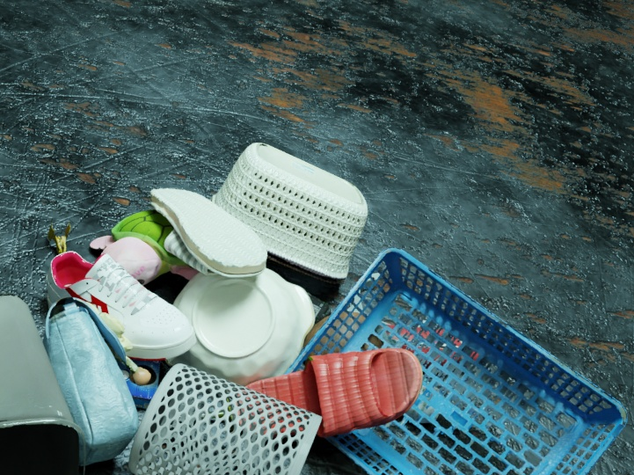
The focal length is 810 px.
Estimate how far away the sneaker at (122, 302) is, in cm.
105.3
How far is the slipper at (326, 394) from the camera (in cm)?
101.4
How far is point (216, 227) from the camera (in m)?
1.098
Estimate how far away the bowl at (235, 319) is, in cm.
108.7
